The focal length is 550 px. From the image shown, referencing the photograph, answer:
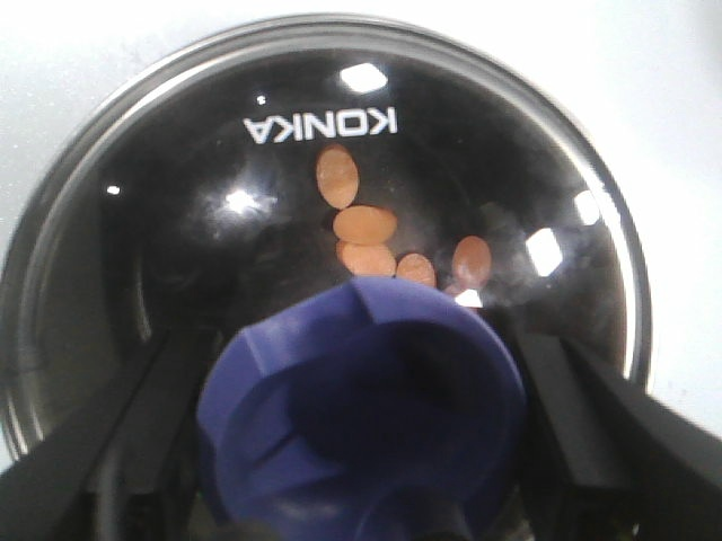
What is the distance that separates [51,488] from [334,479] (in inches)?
1.75

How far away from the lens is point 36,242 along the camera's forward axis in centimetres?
13.1

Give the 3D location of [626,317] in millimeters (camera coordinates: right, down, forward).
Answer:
(72, 19, 153)

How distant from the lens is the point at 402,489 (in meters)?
0.092

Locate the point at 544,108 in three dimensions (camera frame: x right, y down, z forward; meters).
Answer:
(0.047, -0.036, 0.144)

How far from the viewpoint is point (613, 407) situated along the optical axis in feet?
0.271

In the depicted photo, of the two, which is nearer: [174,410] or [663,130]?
[174,410]

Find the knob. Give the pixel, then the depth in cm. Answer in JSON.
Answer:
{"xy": [361, 396], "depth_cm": 9.3}

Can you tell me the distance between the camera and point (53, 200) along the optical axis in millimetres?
130

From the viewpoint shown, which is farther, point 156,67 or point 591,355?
point 156,67

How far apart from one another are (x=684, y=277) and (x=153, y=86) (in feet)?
0.800

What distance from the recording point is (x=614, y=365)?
0.507 ft

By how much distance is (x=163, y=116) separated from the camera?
5.18 inches

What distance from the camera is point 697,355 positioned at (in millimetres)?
268

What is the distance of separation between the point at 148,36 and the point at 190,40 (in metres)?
0.015

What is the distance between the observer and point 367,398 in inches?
3.69

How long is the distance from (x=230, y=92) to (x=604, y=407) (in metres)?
0.102

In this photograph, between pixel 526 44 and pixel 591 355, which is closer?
pixel 591 355
